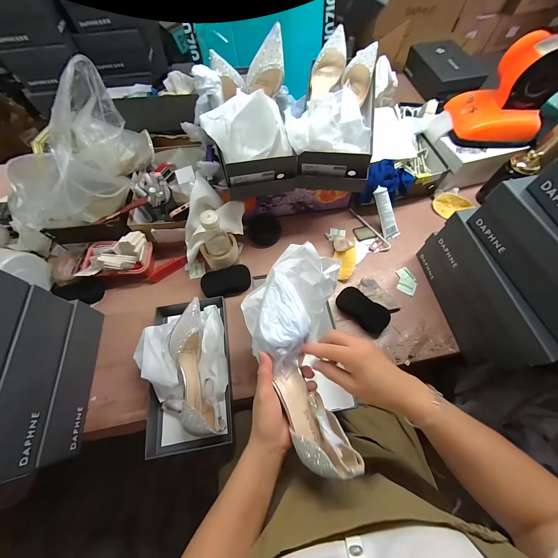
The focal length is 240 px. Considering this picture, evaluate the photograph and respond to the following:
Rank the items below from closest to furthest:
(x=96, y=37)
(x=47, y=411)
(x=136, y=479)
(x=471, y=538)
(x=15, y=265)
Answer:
(x=471, y=538), (x=47, y=411), (x=15, y=265), (x=96, y=37), (x=136, y=479)

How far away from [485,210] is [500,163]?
0.41m

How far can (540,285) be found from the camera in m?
0.38

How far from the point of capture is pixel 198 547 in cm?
27.3

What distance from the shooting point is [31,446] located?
39.5 cm

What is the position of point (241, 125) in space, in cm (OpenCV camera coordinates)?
(-6.7, -27.4, 43.1)

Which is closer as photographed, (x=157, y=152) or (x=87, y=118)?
(x=87, y=118)

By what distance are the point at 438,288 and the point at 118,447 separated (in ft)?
4.24

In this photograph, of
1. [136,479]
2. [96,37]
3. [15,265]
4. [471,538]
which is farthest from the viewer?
[136,479]

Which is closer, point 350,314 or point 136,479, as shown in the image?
point 350,314

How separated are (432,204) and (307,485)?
2.572 ft

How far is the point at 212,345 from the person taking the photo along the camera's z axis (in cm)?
52.7

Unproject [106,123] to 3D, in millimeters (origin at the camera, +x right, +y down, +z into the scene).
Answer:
(-426, -383, 597)

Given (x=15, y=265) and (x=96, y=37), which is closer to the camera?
(x=15, y=265)

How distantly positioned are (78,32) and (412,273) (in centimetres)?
114.0

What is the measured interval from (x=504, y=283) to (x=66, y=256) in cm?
99.6

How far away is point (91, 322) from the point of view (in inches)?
22.28

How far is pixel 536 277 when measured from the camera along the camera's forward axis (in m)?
0.38

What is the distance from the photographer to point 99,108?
22.84 inches

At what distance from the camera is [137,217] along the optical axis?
0.65 m

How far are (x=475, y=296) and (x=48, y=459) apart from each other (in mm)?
823

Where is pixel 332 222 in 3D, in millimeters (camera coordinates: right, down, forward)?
(161, -170, 728)

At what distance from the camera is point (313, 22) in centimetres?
58.3
